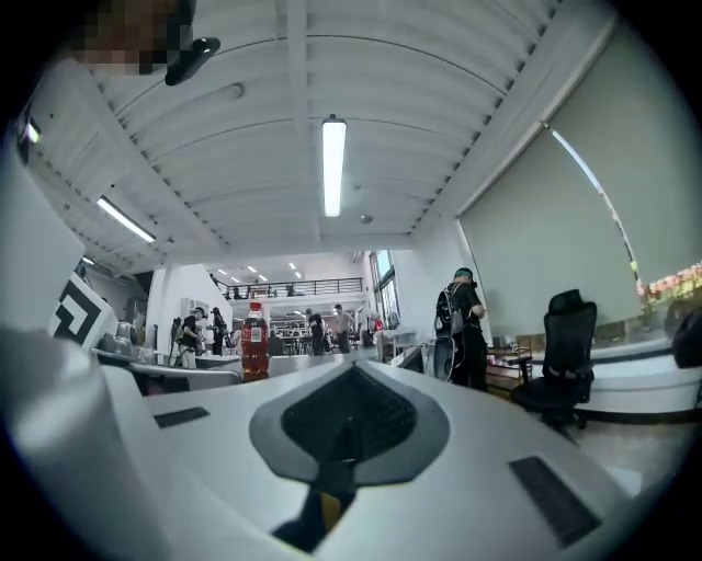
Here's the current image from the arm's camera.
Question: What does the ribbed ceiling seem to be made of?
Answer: The ribbed ceiling seems to be made of white-painted metal sheeting.

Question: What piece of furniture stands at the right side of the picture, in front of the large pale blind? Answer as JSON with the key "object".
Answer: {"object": "black office chair"}

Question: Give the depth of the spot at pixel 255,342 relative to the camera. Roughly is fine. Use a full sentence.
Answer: In camera coordinates, the spot at pixel 255,342 has a depth of 0.3 m.

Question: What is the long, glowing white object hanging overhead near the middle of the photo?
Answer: It is a tube-style ceiling light.

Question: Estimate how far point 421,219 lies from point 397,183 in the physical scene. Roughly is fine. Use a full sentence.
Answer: Taking depth into account, point 397,183 and point 421,219 are 1.1 m apart.

